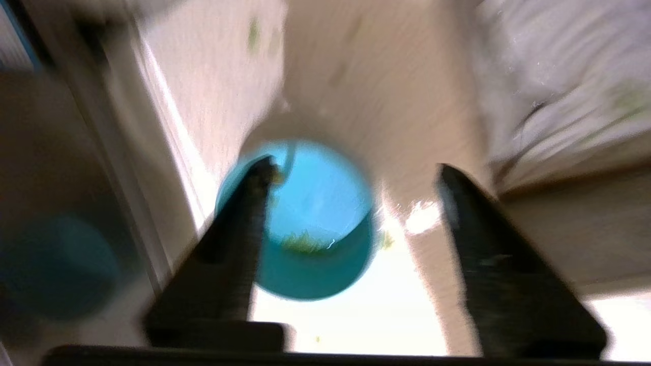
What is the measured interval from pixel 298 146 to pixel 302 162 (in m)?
0.013

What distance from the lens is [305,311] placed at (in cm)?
28.5

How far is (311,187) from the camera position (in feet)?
0.854

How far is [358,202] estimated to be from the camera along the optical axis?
25.5cm

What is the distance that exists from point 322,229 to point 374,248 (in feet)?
0.146

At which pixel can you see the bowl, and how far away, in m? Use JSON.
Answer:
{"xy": [321, 204], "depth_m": 0.262}

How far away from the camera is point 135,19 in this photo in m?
0.253

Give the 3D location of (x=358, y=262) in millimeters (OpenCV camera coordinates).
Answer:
(25, 63, 258)

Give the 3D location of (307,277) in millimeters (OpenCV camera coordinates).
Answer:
(-16, 77, 267)

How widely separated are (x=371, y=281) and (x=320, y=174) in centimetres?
9.7

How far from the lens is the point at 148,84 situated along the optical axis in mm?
265

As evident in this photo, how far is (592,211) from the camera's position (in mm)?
239

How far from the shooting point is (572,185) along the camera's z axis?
0.239 m

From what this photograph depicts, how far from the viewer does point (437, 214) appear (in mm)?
246

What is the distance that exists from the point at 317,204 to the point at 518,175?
154 millimetres
